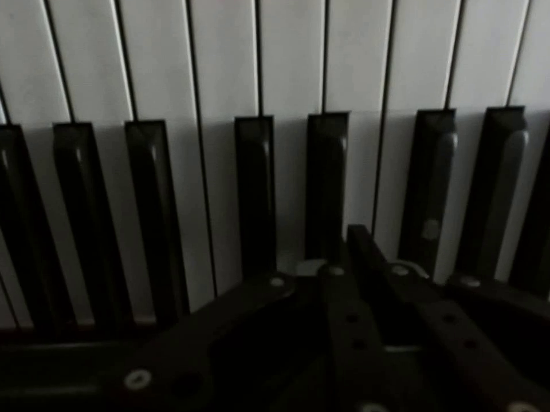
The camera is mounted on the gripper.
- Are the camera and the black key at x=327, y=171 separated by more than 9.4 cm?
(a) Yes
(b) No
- a
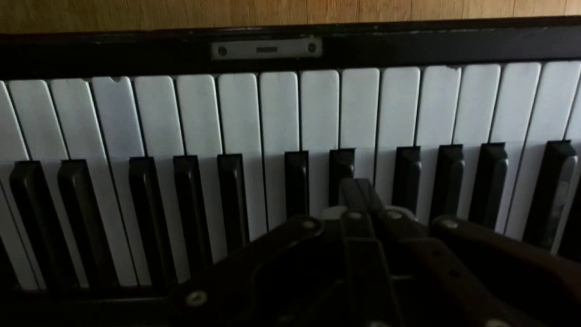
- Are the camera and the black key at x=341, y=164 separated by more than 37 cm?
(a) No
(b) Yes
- a
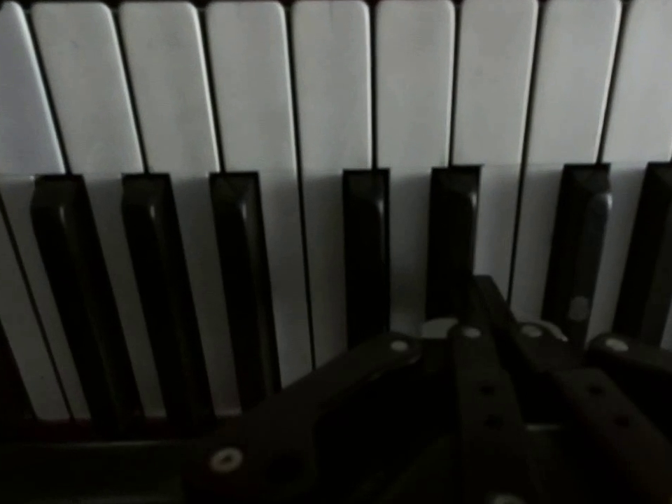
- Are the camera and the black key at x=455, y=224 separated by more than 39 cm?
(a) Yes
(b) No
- b
